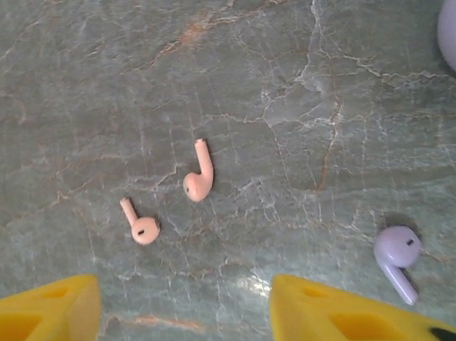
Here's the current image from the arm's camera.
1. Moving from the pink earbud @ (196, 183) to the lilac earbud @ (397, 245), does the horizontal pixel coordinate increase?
yes
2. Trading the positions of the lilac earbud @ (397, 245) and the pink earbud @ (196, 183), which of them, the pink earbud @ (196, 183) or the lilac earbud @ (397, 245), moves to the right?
the pink earbud
